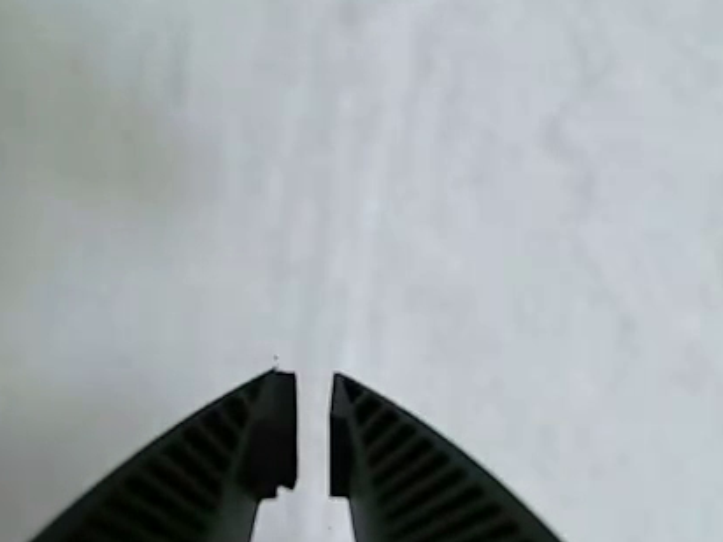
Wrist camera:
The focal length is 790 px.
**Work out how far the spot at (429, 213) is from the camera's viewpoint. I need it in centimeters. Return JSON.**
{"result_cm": 16.1}

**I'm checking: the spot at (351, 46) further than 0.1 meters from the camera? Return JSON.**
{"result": true}

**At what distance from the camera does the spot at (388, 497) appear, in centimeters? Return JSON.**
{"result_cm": 10.0}

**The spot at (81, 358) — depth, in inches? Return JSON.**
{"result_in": 6.8}

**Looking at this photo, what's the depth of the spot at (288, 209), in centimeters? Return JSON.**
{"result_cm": 16.2}

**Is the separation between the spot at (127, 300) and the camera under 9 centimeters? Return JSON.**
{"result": false}

